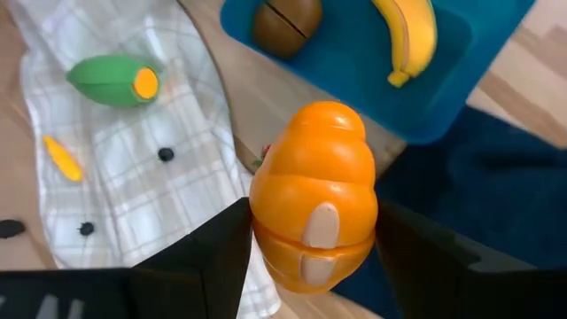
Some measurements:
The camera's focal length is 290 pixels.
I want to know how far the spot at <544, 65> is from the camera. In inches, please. 9.0 inches
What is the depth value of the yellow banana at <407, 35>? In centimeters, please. 21.9 centimeters
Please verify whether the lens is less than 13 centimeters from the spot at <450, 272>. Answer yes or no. Yes
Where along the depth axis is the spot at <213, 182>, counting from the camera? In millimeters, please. 270 millimeters
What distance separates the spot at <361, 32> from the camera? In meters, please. 0.260 meters
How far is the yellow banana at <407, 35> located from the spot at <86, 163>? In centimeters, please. 35.5 centimeters
